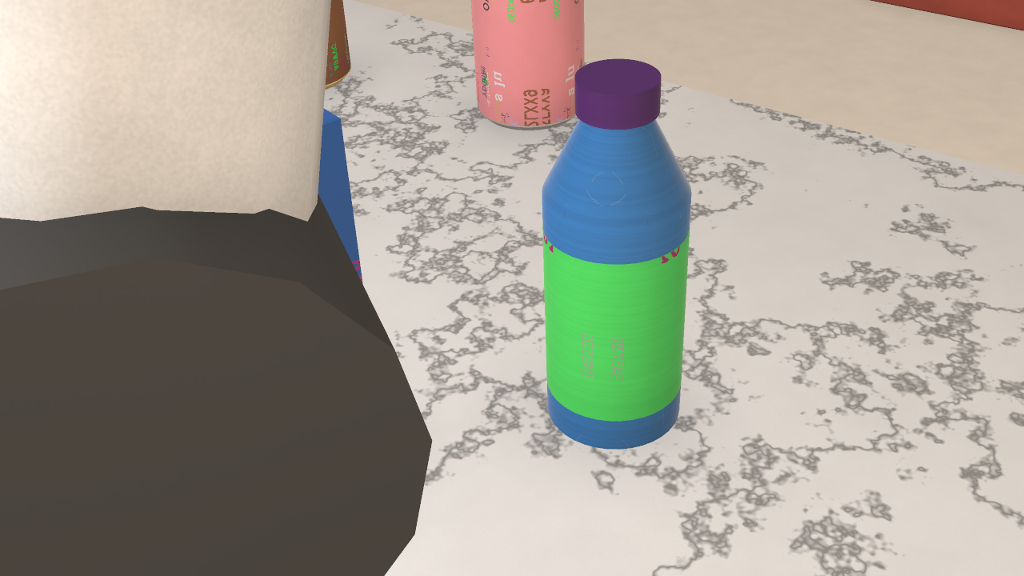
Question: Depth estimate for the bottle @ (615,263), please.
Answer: 41.8 cm

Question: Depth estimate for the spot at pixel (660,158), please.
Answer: 41.2 cm

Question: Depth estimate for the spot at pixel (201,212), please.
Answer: 18.5 cm

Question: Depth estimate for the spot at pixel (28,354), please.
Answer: 16.8 cm

